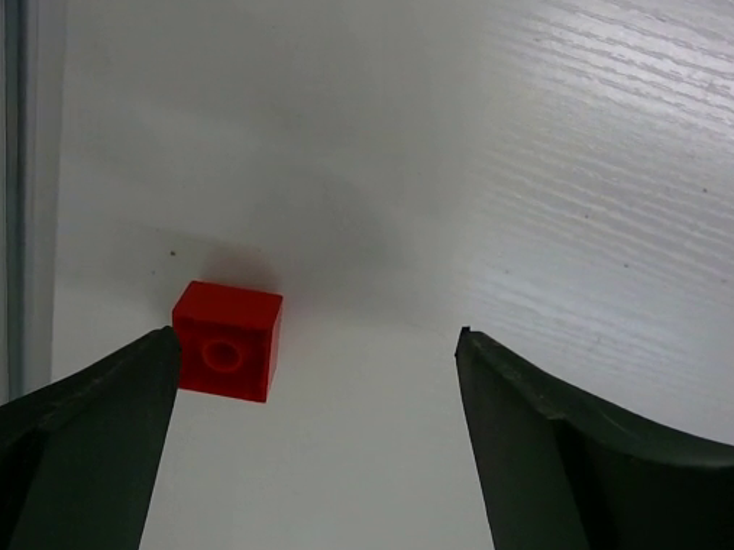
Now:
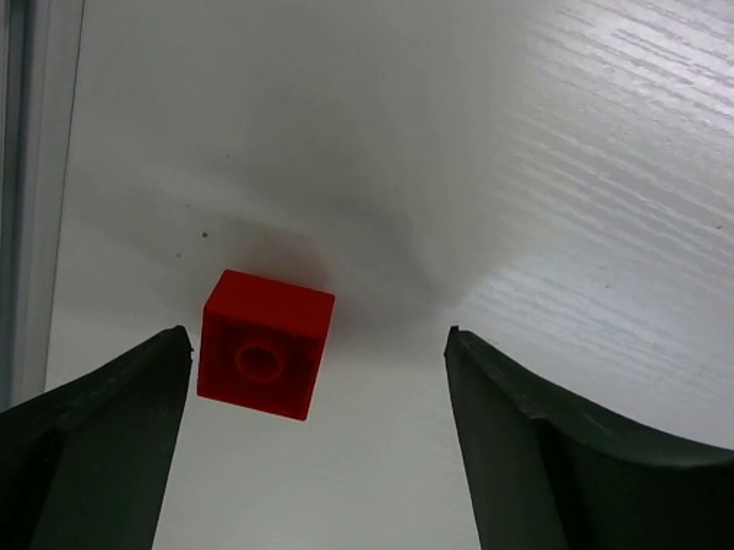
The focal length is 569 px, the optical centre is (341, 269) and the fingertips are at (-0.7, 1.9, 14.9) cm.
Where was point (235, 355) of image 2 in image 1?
[202, 350]
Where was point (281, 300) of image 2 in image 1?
[238, 302]
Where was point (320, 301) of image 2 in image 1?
[272, 302]
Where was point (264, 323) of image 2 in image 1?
[223, 321]
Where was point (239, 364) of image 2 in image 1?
[206, 357]
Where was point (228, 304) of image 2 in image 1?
[193, 309]
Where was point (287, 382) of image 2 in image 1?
[247, 370]
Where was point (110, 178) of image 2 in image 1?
[92, 212]
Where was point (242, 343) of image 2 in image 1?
[207, 340]
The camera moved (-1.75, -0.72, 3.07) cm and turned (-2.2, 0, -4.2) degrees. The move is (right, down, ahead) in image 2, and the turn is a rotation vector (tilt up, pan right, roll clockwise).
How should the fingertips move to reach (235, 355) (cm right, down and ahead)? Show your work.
Match in image 1: (202, 350)
Lens distortion: small
With the camera's turn undone = (202, 350) rotated by (2.2, 0, 4.2) degrees = (198, 318)
Disparity in x = 198 - 235 = -37 px
Pixels from centre = 198 - 341 = -143 px
Depth = (focal length * move right - pixels from centre * move ahead) / disparity = (569 * (-1.75) - (-143) * 3.07) / (-37) = (-995.75 - (-439.01)) / (-37) = -556.74 / (-37) = 15.0 cm
Right of the camera = (x - centre x) * depth / focal length = (235 - 341) * 15.0 / 569 = -2.8 cm
Down from the camera = (y - centre y) * depth / focal length = (355 - 269) * 15.0 / 569 = 2.3 cm
From the fingertips = (right, down, depth) - fingertips = (-2.8, 2.3, 15.0) - (-0.7, 1.9, 14.9) = (-2.1, 0.4, 0.1) cm
Between the fingers? maybe
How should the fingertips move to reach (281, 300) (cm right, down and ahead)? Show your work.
Match in image 1: (238, 302)
Lens distortion: small
With the camera's turn undone = (238, 302) rotated by (2.2, 0, 4.2) degrees = (237, 273)
Disparity in x = 237 - 281 = -44 px
Pixels from centre = 237 - 341 = -104 px
Depth = (focal length * move right - pixels from centre * move ahead) / disparity = (569 * (-1.75) - (-104) * 3.07) / (-44) = (-995.75 - (-319.28)) / (-44) = -676.47 / (-44) = 15.4 cm
Right of the camera = (x - centre x) * depth / focal length = (281 - 341) * 15.4 / 569 = -1.6 cm
Down from the camera = (y - centre y) * depth / focal length = (300 - 269) * 15.4 / 569 = 0.8 cm
From the fingertips = (right, down, depth) - fingertips = (-1.6, 0.8, 15.4) - (-0.7, 1.9, 14.9) = (-0.9, -1.1, 0.5) cm
Between the fingers? maybe
